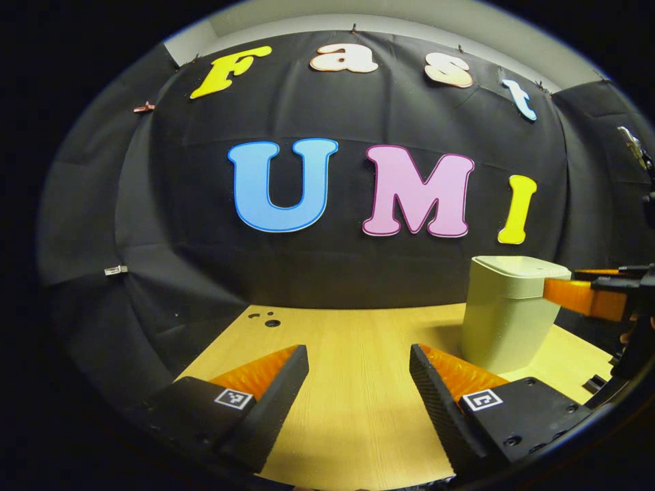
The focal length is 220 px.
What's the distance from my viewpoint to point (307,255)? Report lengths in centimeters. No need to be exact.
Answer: Its depth is about 70 centimeters.
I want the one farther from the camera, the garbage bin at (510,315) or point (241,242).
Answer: Point (241,242) is further.
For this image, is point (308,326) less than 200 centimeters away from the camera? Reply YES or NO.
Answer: YES
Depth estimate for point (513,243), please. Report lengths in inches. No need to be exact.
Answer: About 23 inches from the camera.
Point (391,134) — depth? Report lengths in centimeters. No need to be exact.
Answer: It's 57 centimeters away.
